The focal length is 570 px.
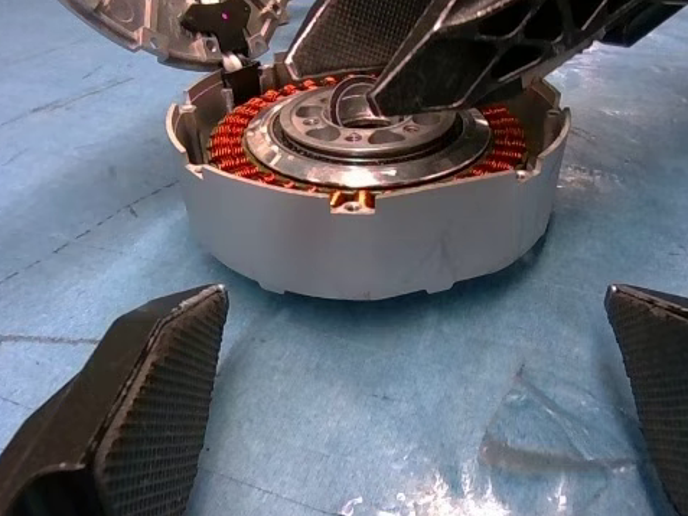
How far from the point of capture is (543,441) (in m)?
0.099

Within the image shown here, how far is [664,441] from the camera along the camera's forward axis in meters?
0.081

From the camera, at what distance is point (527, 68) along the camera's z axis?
109 mm

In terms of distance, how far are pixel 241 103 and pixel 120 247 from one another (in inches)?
2.00

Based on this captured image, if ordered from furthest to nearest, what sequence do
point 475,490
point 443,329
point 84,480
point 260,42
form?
point 260,42 → point 443,329 → point 475,490 → point 84,480

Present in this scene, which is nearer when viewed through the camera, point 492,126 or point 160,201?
point 492,126

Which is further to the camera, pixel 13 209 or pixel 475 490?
pixel 13 209

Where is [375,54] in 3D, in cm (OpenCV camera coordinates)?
(0.9, -5.5, 14.9)

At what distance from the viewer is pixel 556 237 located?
14.5 centimetres

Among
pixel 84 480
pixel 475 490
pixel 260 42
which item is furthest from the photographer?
pixel 260 42

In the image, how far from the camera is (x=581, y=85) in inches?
8.88

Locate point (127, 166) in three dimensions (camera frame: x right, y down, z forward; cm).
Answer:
(-7.0, -3.0, 18.4)

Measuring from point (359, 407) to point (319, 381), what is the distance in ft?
0.034

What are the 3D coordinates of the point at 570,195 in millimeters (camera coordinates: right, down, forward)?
(66, -18, 160)

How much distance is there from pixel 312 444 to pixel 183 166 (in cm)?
6.2

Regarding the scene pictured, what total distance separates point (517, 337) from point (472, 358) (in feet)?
0.038

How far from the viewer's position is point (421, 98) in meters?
0.114

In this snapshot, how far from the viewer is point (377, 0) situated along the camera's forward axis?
5.56 inches

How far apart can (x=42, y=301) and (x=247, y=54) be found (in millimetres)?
84

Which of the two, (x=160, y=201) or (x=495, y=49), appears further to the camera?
(x=160, y=201)

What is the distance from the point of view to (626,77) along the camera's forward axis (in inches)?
9.09

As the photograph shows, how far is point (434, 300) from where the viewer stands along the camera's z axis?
0.128 m

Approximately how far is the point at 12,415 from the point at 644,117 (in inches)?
8.38
